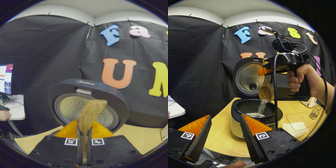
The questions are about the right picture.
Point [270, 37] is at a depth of 73.0 cm.
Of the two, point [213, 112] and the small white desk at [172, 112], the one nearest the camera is the small white desk at [172, 112].
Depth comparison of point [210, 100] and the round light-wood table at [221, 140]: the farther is point [210, 100].
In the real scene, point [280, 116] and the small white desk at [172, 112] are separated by 58.7 cm, point to point.
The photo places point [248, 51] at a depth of 83.7 cm.
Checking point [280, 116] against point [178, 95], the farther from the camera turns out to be point [178, 95].
